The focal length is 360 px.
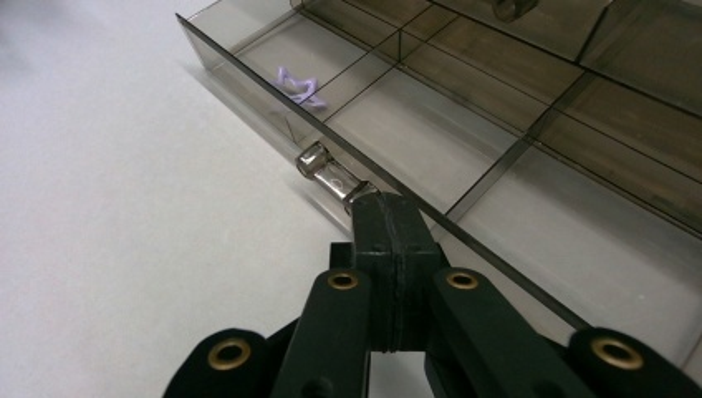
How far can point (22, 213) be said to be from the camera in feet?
0.484

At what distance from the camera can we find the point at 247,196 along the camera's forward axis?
0.142 meters

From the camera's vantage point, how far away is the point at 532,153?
0.464 ft

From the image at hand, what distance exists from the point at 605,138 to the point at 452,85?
0.061m

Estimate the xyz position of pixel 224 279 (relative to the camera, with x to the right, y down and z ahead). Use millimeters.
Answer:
(-44, 28, 124)

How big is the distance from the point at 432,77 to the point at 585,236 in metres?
0.089

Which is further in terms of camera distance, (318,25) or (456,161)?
(318,25)

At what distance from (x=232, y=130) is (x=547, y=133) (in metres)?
0.131

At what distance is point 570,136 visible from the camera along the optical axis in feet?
0.424

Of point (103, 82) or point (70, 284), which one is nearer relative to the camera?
point (70, 284)

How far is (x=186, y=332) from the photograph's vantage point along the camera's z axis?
0.116m

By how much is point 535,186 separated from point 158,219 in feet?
0.476

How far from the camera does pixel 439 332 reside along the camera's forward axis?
6.9 centimetres

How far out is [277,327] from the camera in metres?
0.114

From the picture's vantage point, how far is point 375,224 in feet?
0.279

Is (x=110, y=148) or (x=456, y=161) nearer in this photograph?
(x=456, y=161)

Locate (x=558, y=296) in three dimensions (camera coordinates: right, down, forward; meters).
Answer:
(0.065, 0.030, 0.112)

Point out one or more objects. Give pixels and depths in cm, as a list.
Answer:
- pulled-out drawer (249, 75): 13.9 cm
